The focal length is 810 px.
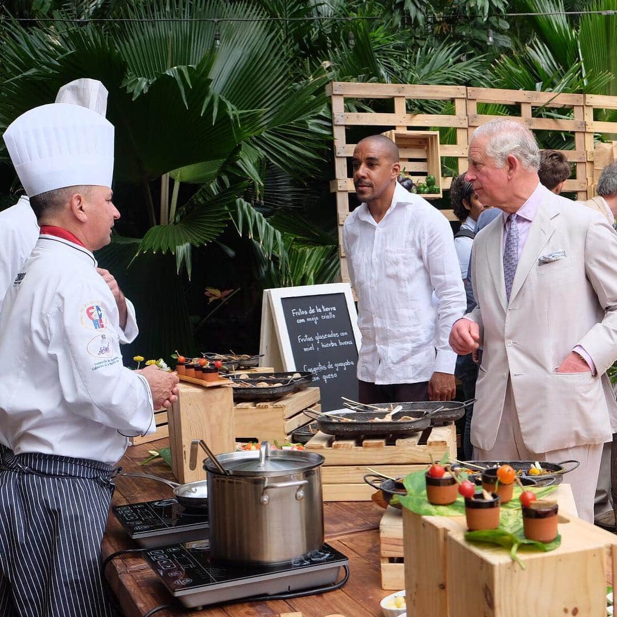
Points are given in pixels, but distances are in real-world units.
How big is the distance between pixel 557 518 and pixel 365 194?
276 centimetres

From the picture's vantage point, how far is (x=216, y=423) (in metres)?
2.31

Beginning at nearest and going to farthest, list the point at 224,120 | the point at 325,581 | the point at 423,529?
the point at 423,529, the point at 325,581, the point at 224,120

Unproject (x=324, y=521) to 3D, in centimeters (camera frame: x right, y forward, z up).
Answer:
(4, 192, -51)

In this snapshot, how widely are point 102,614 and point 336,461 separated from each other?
68cm

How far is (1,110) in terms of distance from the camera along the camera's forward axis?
4395mm

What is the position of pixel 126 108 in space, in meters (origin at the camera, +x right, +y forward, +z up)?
(-0.97, 4.30, 1.06)

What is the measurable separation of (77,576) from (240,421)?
96 centimetres

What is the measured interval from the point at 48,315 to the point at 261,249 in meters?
3.65

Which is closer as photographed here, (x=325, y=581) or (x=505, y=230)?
(x=325, y=581)

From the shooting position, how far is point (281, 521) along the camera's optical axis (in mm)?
1482

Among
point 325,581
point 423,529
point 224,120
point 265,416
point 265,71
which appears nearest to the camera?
point 423,529

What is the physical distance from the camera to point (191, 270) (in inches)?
226

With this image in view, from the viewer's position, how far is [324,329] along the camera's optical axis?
492 centimetres

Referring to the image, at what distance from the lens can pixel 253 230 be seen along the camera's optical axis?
5.40 meters

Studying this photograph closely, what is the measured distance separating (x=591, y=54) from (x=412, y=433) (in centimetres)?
696

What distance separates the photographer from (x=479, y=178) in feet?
8.87

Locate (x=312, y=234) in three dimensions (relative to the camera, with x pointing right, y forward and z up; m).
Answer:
(0.03, 6.03, 0.55)

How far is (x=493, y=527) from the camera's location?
0.99 meters

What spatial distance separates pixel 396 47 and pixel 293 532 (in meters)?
7.95

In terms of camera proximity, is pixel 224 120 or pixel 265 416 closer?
pixel 265 416

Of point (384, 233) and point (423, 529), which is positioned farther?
point (384, 233)

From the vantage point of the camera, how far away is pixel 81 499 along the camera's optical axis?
70.1 inches
